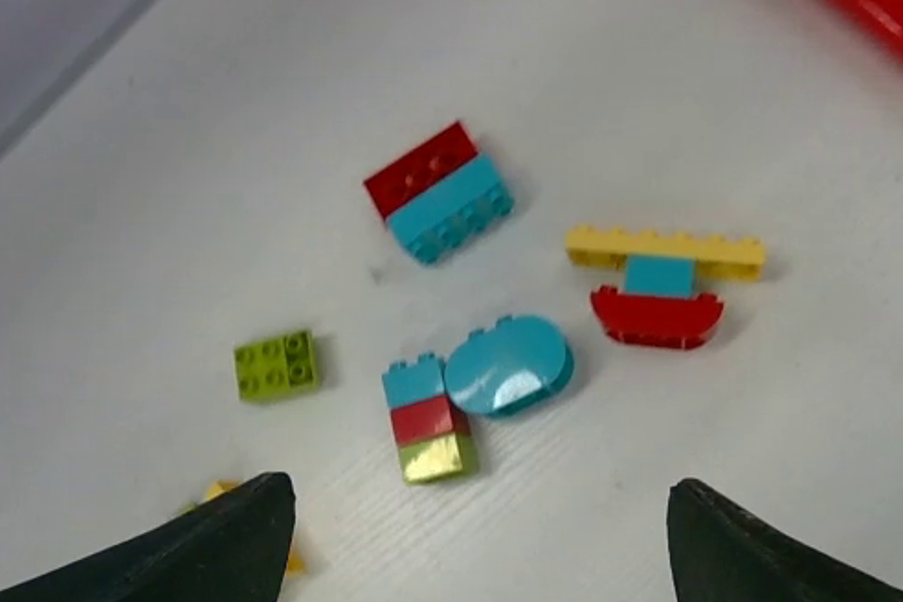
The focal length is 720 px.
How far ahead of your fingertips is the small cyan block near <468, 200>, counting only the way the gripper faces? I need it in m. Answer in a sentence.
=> The small cyan block near <468, 200> lies ahead of the gripper tips, along the gripper axis, by 0.234 metres.
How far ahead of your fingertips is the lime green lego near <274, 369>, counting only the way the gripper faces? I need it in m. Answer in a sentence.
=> The lime green lego near <274, 369> lies ahead of the gripper tips, along the gripper axis, by 0.183 metres.
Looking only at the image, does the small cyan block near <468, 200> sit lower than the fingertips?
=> No.
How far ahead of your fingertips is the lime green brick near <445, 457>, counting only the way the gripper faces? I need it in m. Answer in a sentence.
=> The lime green brick near <445, 457> lies ahead of the gripper tips, along the gripper axis, by 0.125 metres.
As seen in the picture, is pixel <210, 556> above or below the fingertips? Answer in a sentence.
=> Pixel <210, 556> appears below the fingertips in the picture.
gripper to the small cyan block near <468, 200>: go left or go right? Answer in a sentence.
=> Relative to the end effector, the small cyan block near <468, 200> falls on the left.
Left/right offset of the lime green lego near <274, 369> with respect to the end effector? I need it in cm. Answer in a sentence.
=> The off-center distance of the lime green lego near <274, 369> from the gripper centerline is 11.9 centimetres left.
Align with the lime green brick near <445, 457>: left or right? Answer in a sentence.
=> From the hand's current position, the lime green brick near <445, 457> is to the left.
